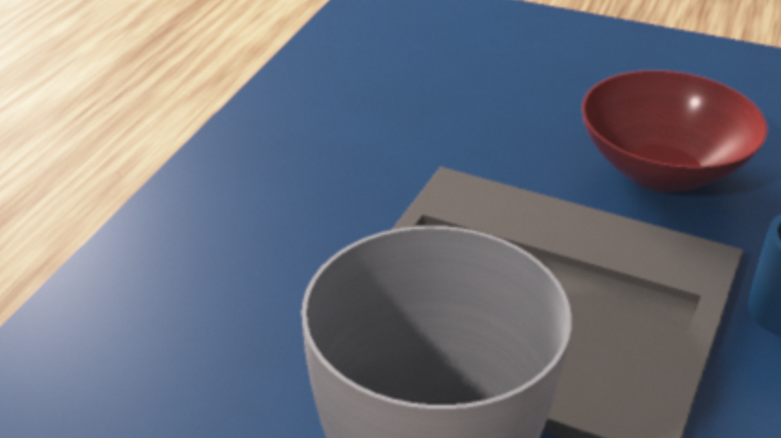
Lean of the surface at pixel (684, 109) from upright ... 38 degrees
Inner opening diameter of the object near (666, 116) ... 9 cm
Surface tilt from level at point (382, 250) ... 89 degrees
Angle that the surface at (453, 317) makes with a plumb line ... 8 degrees
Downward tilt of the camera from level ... 37 degrees
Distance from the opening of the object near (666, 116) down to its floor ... 3 cm
